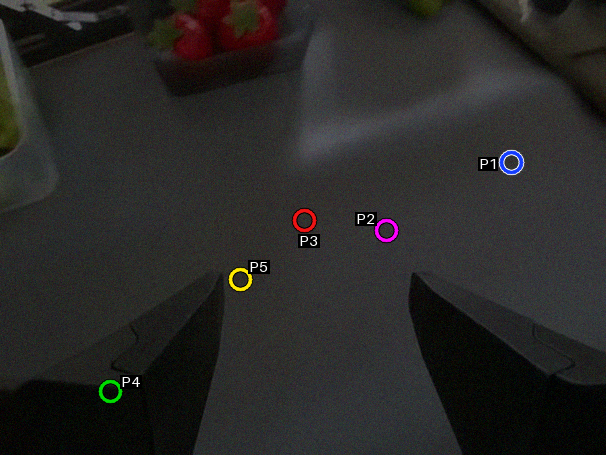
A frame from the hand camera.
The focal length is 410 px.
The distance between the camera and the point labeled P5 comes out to 388 mm.
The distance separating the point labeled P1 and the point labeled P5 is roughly 323 mm.
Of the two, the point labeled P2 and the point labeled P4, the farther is the point labeled P2.
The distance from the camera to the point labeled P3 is 418 mm.
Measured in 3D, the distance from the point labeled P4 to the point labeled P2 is 381 mm.
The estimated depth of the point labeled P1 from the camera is 457 mm.
